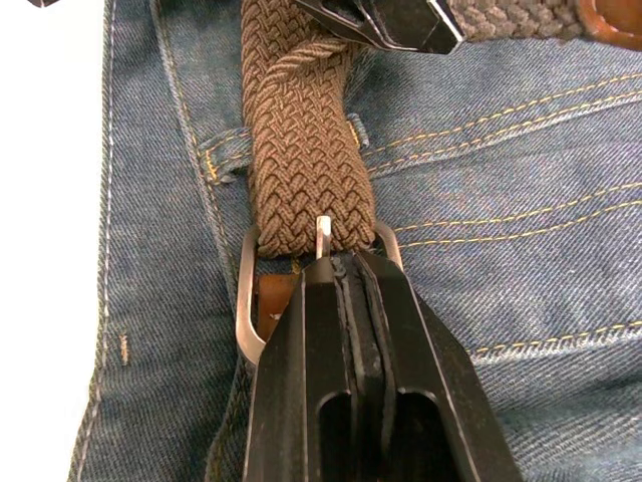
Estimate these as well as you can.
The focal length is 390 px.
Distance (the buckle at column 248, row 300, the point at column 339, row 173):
40 millimeters
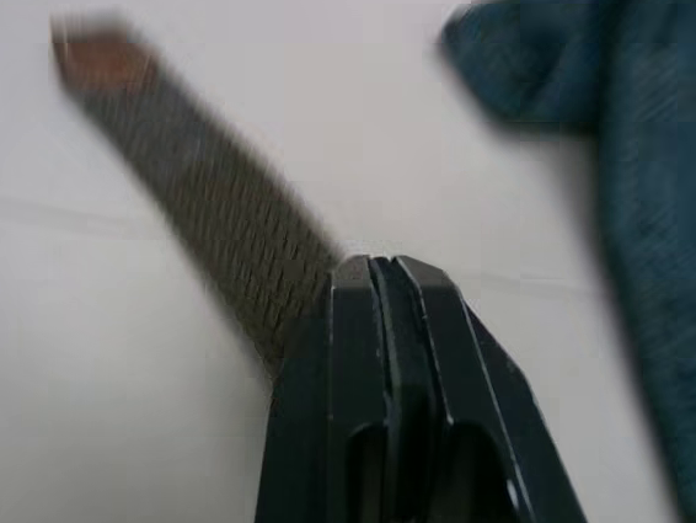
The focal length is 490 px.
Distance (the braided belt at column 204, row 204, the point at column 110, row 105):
45 millimeters
